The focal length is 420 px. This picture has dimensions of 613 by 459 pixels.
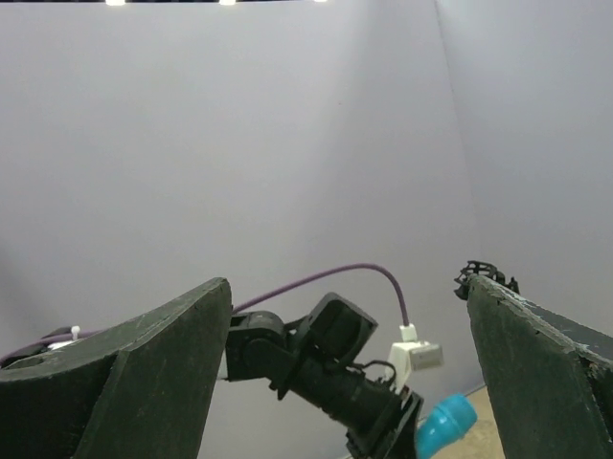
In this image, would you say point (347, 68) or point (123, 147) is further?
point (347, 68)

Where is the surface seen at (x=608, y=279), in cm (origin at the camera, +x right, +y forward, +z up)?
(54.1, 68.7, -9.0)

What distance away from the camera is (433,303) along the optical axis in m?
0.944

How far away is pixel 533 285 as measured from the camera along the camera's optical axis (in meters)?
0.859

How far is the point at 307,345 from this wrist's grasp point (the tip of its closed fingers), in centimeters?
32.9

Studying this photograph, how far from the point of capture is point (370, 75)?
88.3 centimetres

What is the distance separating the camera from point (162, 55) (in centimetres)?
76.0

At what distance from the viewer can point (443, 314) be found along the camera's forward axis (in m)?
0.953

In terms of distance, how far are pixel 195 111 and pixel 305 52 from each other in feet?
0.817

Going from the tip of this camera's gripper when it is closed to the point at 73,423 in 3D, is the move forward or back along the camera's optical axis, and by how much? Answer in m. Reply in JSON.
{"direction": "back", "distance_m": 0.077}

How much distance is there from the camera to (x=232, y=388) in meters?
0.808

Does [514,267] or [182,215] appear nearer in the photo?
[182,215]

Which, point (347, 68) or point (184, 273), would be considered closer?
point (184, 273)

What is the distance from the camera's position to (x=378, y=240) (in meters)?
0.897

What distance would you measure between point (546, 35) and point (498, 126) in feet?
0.649

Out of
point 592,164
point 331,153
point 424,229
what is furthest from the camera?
point 424,229

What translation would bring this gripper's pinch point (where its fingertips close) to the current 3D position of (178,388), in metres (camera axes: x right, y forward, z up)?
(-0.047, -0.037, -0.013)

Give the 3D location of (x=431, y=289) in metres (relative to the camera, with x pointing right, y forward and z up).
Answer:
(0.291, 0.940, -0.139)

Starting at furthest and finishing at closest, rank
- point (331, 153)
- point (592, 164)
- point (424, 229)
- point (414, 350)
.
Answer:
point (424, 229) > point (331, 153) > point (592, 164) > point (414, 350)

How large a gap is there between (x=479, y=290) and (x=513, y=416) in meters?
0.041

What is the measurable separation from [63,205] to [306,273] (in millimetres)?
435

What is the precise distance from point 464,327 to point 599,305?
0.317 m

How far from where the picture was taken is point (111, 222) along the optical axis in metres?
0.742

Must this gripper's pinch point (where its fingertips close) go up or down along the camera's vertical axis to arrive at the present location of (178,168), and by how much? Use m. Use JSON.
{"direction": "up", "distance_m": 0.137}

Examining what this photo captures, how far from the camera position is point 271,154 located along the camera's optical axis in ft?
2.701

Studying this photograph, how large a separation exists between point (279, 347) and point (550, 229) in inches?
24.71

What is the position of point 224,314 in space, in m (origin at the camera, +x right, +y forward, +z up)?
(-0.028, 0.148, -0.029)
